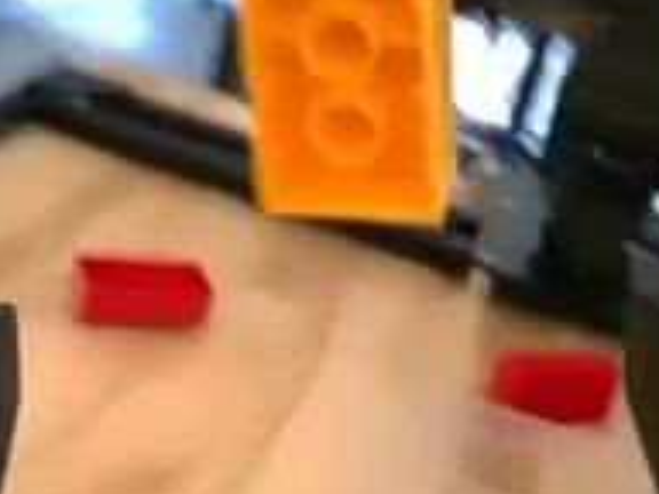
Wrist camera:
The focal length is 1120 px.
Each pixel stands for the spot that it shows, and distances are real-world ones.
> distance point (358, 300) and point (1, 73)
Tell me briefly.
~2821 mm
> Looking at this photo, what's the depth of point (49, 437)? Tell me briefly.
That's 443 mm.
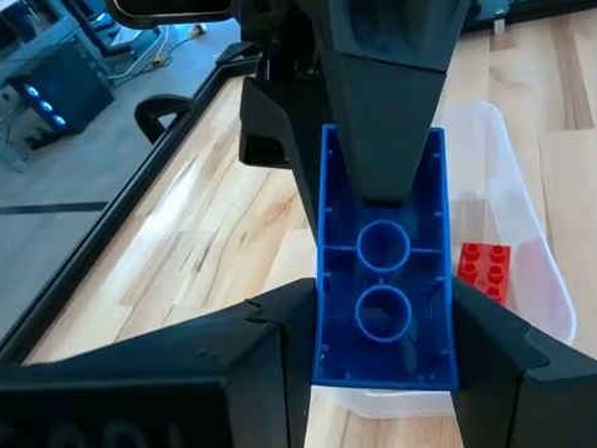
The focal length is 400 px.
> distance point (376, 125) and point (489, 392)
Tell me briefly.
~58 mm
> Looking at this photo, what's the depth of point (188, 260)? Tell me briefly.
That's 412 mm.
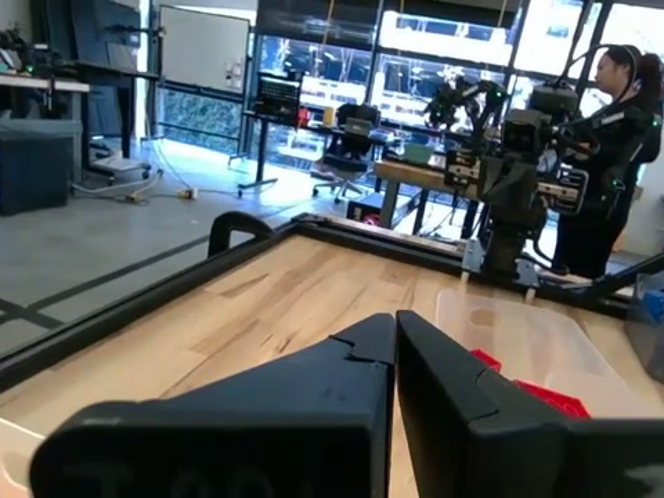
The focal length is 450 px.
> distance point (104, 36) and point (176, 62)
Tell me briefly.
~726 mm
> Looking at this photo, what's the depth of point (529, 365)? Tell me briefly.
That's 500 mm.
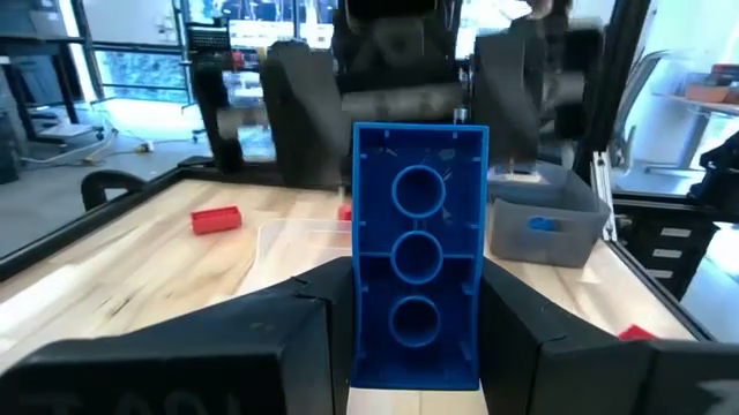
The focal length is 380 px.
> distance point (192, 47) and point (689, 80)
Tell me briefly.
~4782 mm
> Looking at this photo, what's the depth of point (689, 80)? Tell me briefly.
That's 3279 mm.
